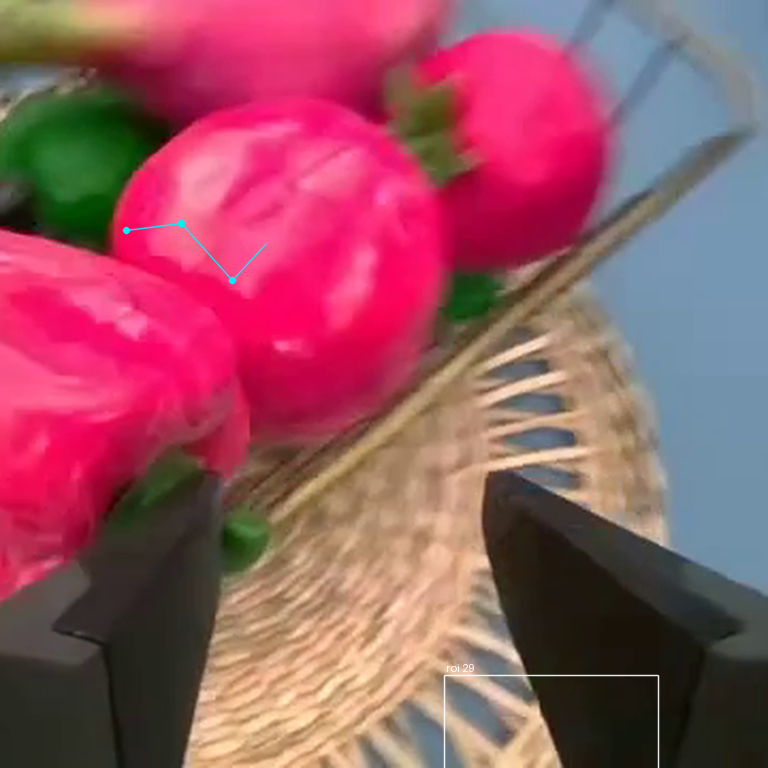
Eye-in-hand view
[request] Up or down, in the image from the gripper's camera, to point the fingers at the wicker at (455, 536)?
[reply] Shift down, then it points at the wicker at (455, 536).
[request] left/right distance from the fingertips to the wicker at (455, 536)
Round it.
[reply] Estimate: 5 centimeters right.
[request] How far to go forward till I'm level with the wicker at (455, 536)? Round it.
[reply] Approx. 13 centimeters.
